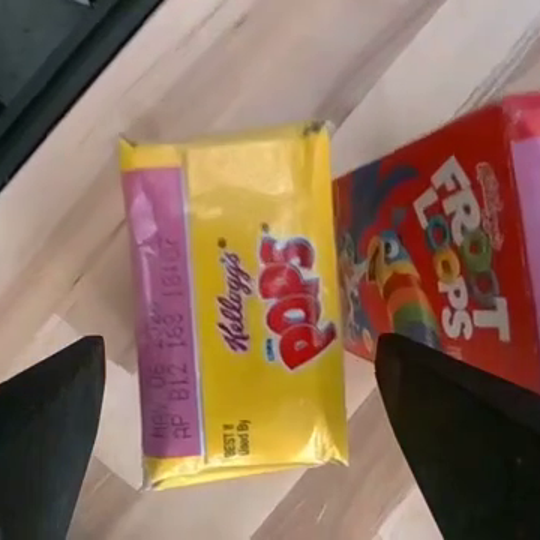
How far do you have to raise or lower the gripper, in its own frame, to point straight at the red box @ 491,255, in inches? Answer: Up: 0.8 in
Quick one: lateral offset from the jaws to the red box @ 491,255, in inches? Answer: Right: 2.1 in
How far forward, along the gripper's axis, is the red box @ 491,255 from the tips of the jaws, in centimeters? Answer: Roughly 0.7 cm
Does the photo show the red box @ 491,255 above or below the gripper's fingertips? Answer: Above
